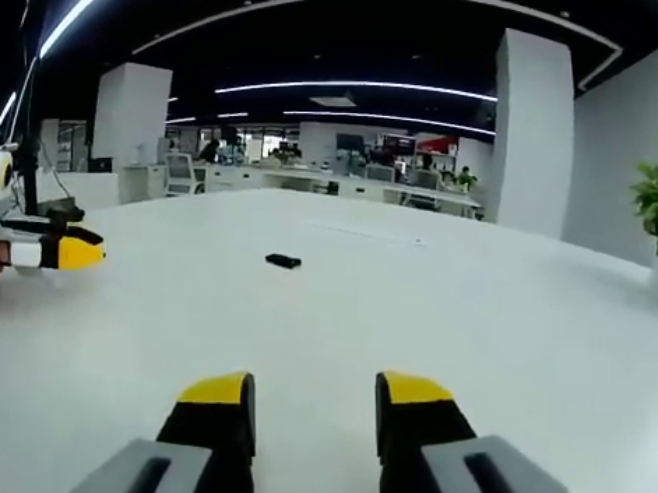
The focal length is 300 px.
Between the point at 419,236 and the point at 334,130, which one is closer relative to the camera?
the point at 419,236

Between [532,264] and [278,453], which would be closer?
[278,453]

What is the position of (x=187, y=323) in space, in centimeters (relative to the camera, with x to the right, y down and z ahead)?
(-10.7, 5.8, 20.1)

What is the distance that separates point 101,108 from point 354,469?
5.739 m

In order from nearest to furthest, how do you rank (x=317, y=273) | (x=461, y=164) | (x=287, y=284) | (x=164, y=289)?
(x=164, y=289)
(x=287, y=284)
(x=317, y=273)
(x=461, y=164)

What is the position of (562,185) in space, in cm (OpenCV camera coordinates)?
(251.7, -66.8, 239.1)

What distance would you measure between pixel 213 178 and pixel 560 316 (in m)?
3.259

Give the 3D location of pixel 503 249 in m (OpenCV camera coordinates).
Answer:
(0.397, 0.005, 0.587)

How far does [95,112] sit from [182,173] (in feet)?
9.683

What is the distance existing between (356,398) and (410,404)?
80mm

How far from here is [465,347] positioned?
0.214m

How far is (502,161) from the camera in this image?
266.5 centimetres

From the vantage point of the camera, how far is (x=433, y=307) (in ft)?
0.924

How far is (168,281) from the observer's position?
0.865ft

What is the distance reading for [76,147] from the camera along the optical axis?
376.9 centimetres

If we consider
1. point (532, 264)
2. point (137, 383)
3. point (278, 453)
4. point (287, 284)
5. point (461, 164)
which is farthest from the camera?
point (461, 164)

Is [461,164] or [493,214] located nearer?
[493,214]

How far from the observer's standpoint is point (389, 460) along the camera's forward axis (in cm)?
6.5

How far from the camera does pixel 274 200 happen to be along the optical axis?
2.893 feet

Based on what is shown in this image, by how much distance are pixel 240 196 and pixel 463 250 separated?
68.2 centimetres

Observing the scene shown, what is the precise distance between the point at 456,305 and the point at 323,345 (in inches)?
6.59

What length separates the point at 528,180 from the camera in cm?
252.5

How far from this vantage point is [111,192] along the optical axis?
170.7 centimetres
